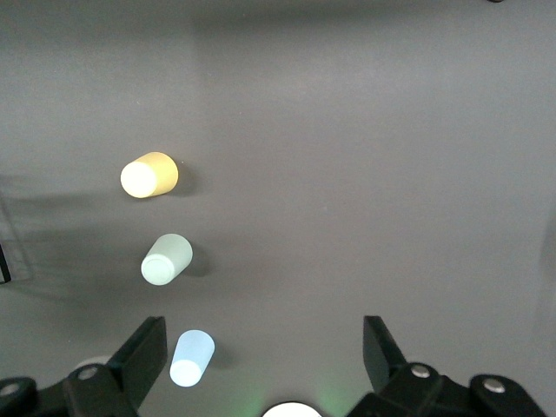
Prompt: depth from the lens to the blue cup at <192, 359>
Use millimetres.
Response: 609 millimeters

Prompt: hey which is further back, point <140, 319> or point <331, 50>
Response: point <140, 319>

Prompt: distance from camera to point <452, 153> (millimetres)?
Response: 604 millimeters

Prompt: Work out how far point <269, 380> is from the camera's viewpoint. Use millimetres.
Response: 713 millimeters

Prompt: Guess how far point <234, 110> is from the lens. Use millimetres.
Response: 580 millimeters

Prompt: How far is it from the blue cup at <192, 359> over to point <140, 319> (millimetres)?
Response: 148 millimeters

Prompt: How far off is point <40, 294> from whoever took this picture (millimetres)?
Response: 658 millimeters

